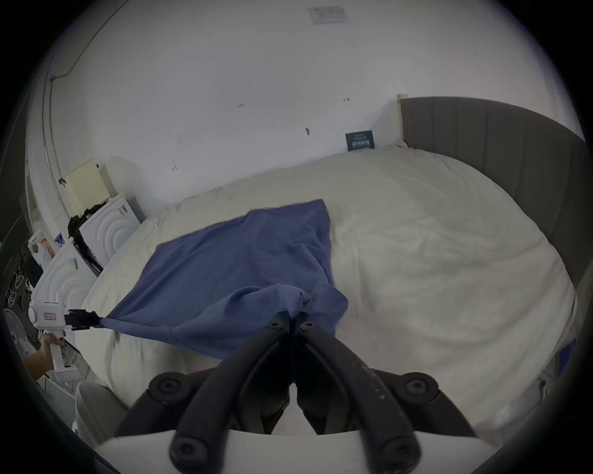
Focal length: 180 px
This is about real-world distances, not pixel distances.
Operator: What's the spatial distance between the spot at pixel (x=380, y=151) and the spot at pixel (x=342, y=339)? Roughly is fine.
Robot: 96 centimeters
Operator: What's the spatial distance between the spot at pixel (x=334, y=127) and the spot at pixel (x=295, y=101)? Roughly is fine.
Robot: 28 centimeters
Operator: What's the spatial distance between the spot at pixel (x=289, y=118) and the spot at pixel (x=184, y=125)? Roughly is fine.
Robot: 71 centimeters
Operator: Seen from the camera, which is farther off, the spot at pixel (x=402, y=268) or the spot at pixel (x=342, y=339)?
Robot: the spot at pixel (x=402, y=268)
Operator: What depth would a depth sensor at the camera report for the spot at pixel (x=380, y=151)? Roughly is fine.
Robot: 83 centimeters
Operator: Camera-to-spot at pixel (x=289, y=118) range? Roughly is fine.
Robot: 88 centimeters
